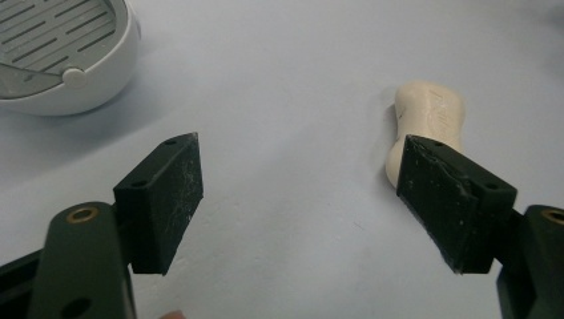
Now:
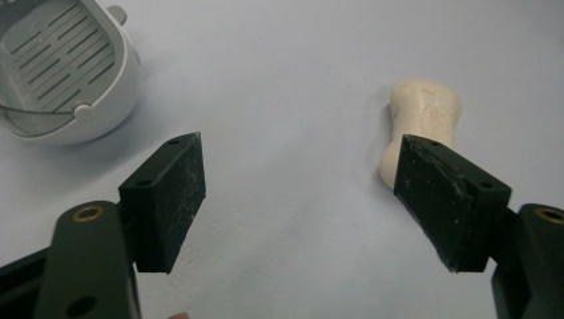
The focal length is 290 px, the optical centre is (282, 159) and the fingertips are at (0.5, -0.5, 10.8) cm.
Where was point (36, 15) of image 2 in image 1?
out of view
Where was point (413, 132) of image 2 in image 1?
[419, 133]
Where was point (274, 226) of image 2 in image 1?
[274, 223]
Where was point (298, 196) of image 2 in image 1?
[300, 192]
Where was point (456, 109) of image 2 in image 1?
[462, 112]
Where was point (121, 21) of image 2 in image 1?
out of view
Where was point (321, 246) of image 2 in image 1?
[323, 246]
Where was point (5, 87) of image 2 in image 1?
out of view
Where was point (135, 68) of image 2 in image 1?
[135, 40]
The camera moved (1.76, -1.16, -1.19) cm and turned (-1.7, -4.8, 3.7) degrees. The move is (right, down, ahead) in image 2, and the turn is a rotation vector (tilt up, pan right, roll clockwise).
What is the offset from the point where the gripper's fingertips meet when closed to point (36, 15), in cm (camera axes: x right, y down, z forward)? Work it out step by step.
Match in image 1: out of view, so can't triangulate
Estimated depth ≈ 20.4 cm
Right of the camera ≈ -17.5 cm
Down from the camera ≈ -10.3 cm
Offset = (right, down, depth) − fingertips = (-17.5, -10.3, 20.4) − (0.5, -0.5, 10.8) = (-18.0, -9.8, 9.6) cm
If I closed now, would that point be between the fingertips? no
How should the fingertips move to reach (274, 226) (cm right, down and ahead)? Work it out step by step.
Match in image 1: (274, 223)
Lens distortion: small
Without the rotation = (274, 223) rotated by (1.7, 4.8, -3.7) degrees = (302, 214)
Disparity in x = 302 − 274 = 28 px
Pixels from centre = 302 − 282 = 20 px
Depth = (focal length × move right − pixels from centre × move ahead) ÷ disparity = (290 × 1.76 − 20 × (-1.19)) ÷ 28 = (510.4 − (-23.8)) ÷ 28 = 534.2 ÷ 28 = 19.1 cm
Right of the camera = (x − centre x) × depth ÷ focal length = (274 − 282) × 19.1 ÷ 290 = -0.5 cm
Down from the camera = (y − centre y) × depth ÷ focal length = (226 − 159) × 19.1 ÷ 290 = 4.4 cm
Offset = (right, down, depth) − fingertips = (-0.5, 4.4, 19.1) − (0.5, -0.5, 10.8) = (-1.0, 4.9, 8.3) cm
If I closed now, would that point be between the fingertips? no
